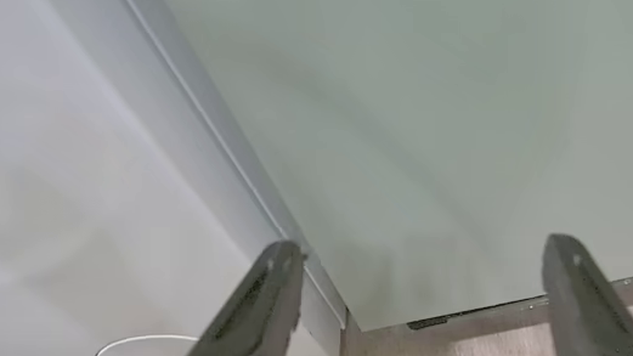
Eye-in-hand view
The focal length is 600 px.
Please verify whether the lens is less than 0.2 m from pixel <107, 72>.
No.
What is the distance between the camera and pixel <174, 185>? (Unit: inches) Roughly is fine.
12
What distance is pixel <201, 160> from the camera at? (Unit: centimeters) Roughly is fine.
31
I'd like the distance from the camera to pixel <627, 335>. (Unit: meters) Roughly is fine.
0.07
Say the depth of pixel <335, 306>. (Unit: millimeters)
482
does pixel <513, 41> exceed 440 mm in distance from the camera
No.
